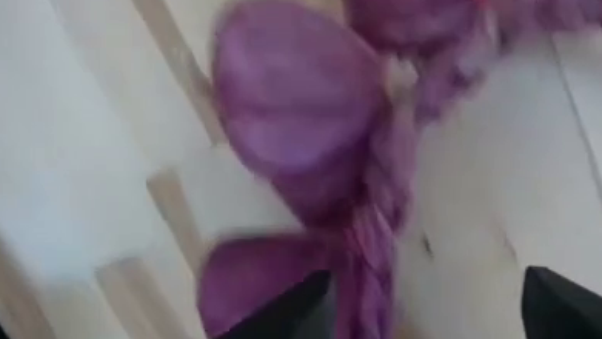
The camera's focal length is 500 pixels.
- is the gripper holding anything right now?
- it doesn't look like it, the dark fingertips are apart with nothing clamped between them.
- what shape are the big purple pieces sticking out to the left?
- they're rounded, like smooth bulbs.
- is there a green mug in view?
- no, there's no green mug here.
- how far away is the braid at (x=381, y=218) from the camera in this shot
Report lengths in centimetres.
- 15.9 centimeters
